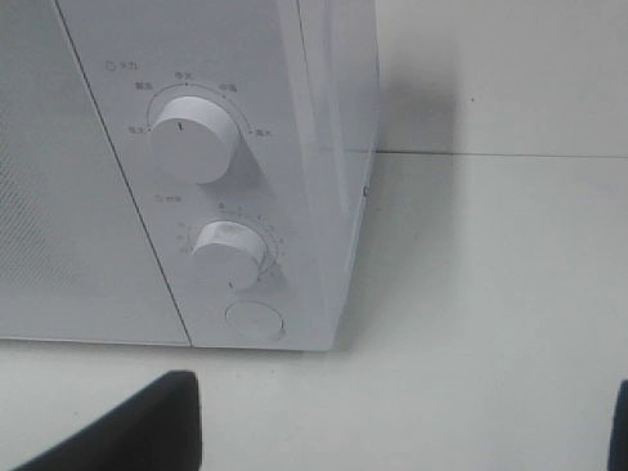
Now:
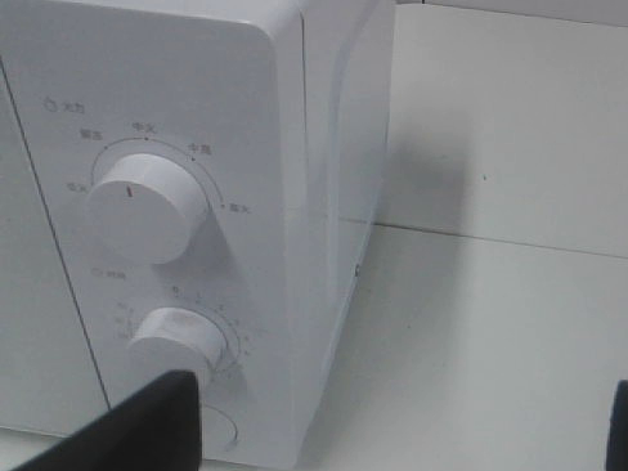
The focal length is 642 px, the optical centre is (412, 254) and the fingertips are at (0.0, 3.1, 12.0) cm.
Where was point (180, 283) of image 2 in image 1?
[225, 200]
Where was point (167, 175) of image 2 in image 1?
[207, 111]
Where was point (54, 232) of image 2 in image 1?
[122, 168]
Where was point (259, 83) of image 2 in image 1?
[267, 29]
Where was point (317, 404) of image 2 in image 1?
[344, 298]
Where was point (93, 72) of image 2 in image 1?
[140, 35]
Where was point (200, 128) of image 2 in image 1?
[226, 72]
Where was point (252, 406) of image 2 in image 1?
[293, 298]
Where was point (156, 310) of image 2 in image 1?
[208, 224]
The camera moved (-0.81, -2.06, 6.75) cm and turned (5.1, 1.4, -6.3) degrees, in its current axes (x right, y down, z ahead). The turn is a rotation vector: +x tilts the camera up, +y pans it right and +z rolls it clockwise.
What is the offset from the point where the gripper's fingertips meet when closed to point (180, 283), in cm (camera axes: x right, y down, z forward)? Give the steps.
In image 1: (225, 200)
Lens distortion: small
With the camera's turn undone = (225, 200) rotated by (-5.1, -1.4, 6.3) degrees = (213, 236)
Disparity in y = 236 - 283 = -47 px
Pixels from centre = 236 - 254 = -18 px
Depth = (focal length * move down - pixels from centre * move ahead) / disparity = (642 * (-2.06) - (-18) * 6.75) / (-47) = (-1322.52 - (-121.5)) / (-47) = -1201.02 / (-47) = 25.6 cm
Right of the camera = (x - centre x) * depth / focal length = (180 - 412) * 25.6 / 642 = -9.3 cm
Down from the camera = (y - centre y) * depth / focal length = (283 - 254) * 25.6 / 642 = 1.2 cm
Offset = (right, down, depth) - fingertips = (-9.3, 1.2, 25.6) - (0.0, 3.1, 12.0) = (-9.3, -1.9, 13.6) cm
If I closed now, would that point be between the fingertips? no
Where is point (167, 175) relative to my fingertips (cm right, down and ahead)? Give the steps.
In image 1: (207, 111)
Lens distortion: small
With the camera's turn undone = (207, 111) rotated by (-5.1, -1.4, 6.3) degrees = (207, 147)
Disparity in x = 207 - 167 = 40 px
Pixels from centre = 207 - 412 = -205 px
Depth = (focal length * move right - pixels from centre * move ahead) / disparity = (642 * (-0.81) - (-205) * 6.75) / 40 = (-520.02 - (-1383.75)) / 40 = 863.73 / 40 = 21.6 cm
Right of the camera = (x - centre x) * depth / focal length = (167 - 412) * 21.6 / 642 = -8.2 cm
Down from the camera = (y - centre y) * depth / focal length = (175 - 254) * 21.6 / 642 = -2.7 cm
Offset = (right, down, depth) - fingertips = (-8.2, -2.7, 21.6) - (0.0, 3.1, 12.0) = (-8.2, -5.8, 9.6) cm
If I closed now, would that point be between the fingertips? no
